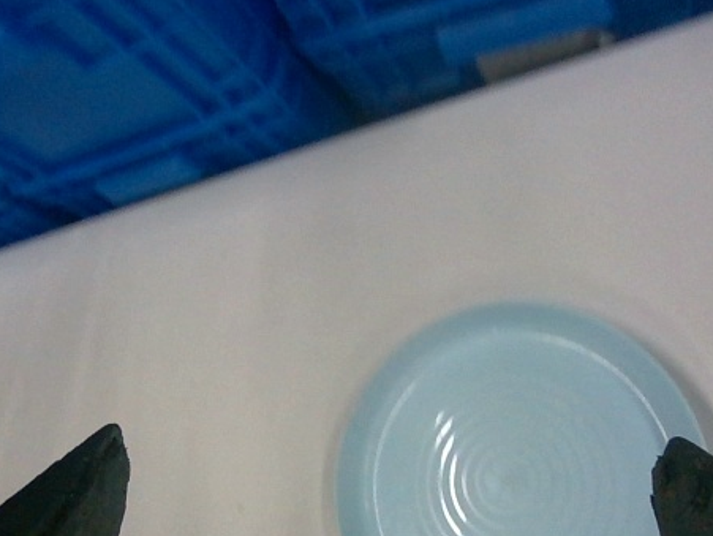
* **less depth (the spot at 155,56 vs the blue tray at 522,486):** The blue tray at 522,486.
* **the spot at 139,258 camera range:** 54.5 centimeters.
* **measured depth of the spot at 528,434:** 32.5 centimeters.
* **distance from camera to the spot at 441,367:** 36.4 centimeters.
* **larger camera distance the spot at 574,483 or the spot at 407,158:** The spot at 407,158.
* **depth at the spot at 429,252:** 40.7 centimeters.
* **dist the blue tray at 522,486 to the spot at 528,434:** 2.7 centimeters.
